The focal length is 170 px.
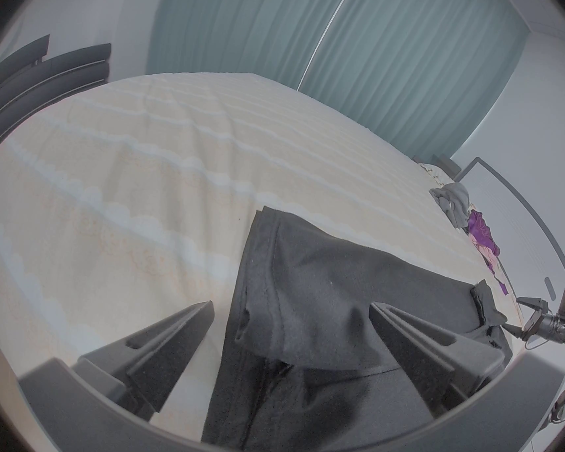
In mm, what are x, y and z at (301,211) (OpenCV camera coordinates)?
(19, -15, 171)

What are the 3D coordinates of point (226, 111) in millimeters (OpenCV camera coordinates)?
(-103, -207, 268)

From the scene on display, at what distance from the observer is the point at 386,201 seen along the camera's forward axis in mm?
276

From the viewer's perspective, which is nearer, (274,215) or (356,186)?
(274,215)

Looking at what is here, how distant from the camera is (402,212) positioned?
0.280 metres

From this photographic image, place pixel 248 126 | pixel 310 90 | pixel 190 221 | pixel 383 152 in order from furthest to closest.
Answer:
pixel 310 90
pixel 383 152
pixel 248 126
pixel 190 221

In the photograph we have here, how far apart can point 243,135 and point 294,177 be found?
0.335ft

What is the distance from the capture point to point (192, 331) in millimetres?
68

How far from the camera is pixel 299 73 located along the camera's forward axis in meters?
1.055

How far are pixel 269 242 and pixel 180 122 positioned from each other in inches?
8.32

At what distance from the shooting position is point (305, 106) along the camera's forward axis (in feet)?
1.854

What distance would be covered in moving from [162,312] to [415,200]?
1.723 feet

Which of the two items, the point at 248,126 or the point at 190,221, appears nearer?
the point at 190,221

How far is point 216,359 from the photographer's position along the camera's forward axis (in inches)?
2.83

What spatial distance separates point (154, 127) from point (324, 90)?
4.733 ft

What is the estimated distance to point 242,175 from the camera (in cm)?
17.0

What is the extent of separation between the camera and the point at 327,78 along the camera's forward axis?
105.1 centimetres

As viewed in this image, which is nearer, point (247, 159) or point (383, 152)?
point (247, 159)

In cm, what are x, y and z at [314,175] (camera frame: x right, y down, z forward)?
(4.4, -7.0, 22.9)

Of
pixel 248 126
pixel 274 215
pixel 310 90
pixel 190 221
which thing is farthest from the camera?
pixel 310 90

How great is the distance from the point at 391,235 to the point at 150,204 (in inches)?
10.73

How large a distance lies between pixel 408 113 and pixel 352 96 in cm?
53.6

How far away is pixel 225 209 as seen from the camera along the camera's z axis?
0.444 ft
